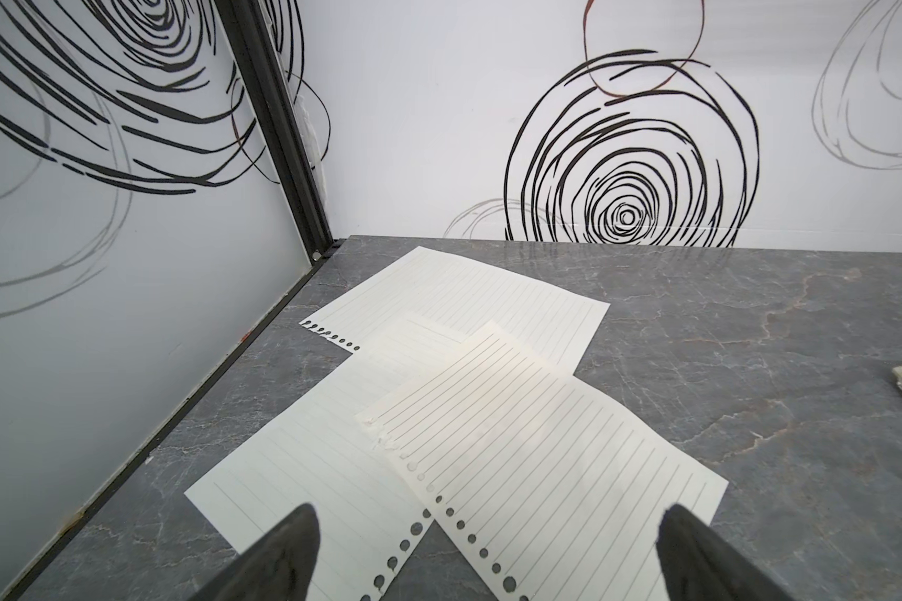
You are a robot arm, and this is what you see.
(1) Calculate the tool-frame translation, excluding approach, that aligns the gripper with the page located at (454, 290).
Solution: 3.9 cm to the left / 5.9 cm down.
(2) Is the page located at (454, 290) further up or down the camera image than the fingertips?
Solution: Up.
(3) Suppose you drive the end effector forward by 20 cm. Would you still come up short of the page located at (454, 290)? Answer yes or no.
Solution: Yes.
